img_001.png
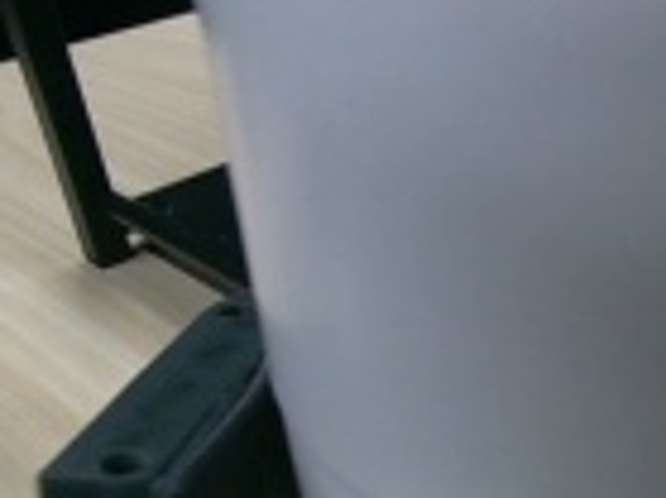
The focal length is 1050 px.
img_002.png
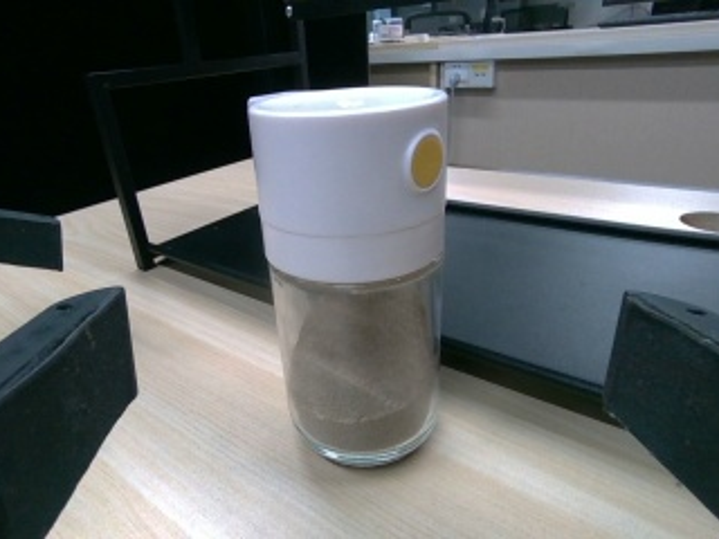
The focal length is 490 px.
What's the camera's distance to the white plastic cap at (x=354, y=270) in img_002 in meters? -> 0.141 m
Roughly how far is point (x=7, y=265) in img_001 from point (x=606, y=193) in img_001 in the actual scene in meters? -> 0.299 m
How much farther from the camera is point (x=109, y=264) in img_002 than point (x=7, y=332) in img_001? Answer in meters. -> 0.081 m
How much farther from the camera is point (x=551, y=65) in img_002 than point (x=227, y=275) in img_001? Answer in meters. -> 1.244 m
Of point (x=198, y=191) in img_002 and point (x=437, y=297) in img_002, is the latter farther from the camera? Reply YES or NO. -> NO
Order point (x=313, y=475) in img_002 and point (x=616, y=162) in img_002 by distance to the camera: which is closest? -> Point (x=313, y=475) in img_002
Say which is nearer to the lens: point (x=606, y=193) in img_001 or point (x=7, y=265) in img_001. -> Point (x=606, y=193) in img_001
